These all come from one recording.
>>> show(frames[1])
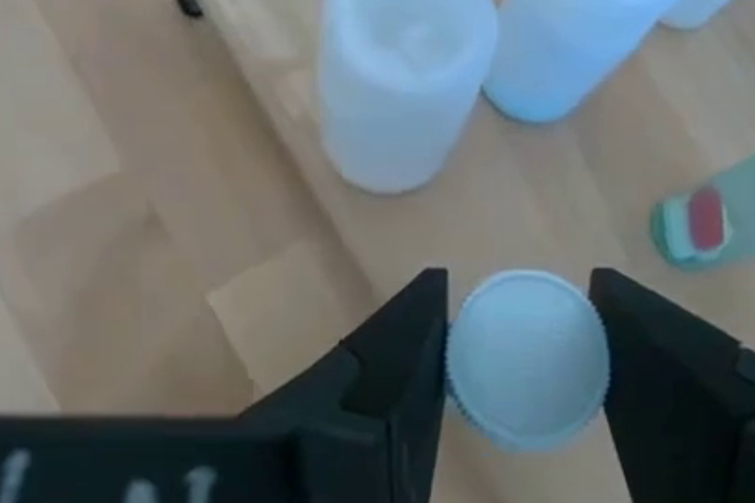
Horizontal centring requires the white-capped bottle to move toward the left.
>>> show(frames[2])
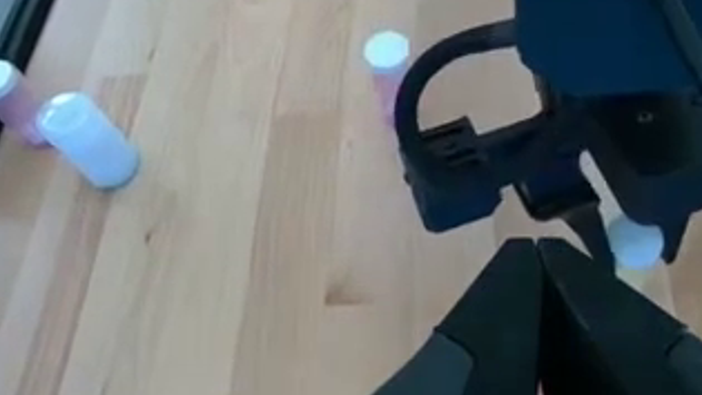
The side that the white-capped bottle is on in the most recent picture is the left.
